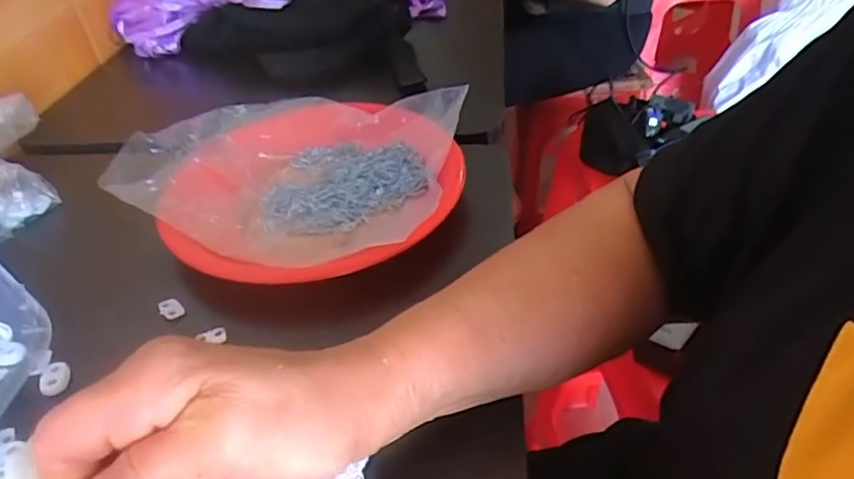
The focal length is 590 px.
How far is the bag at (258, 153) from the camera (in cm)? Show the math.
Edges: (99, 185), (447, 159)
Real span ≈ 28.0 cm
Span in the image = √((447 - 99)² + (185 - 159)²) = 349 px
Distance = focal length × real span / span in the image = 590 × 28.0 / 349 = 47.3 cm
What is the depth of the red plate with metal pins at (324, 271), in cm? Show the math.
Edges: (167, 250), (465, 171)
Real span ≈ 23.5 cm
Span in the image = √((465 - 167)² + (250 - 171)²) = 308 px
Distance = focal length × real span / span in the image = 590 × 23.5 / 308 = 45.0 cm
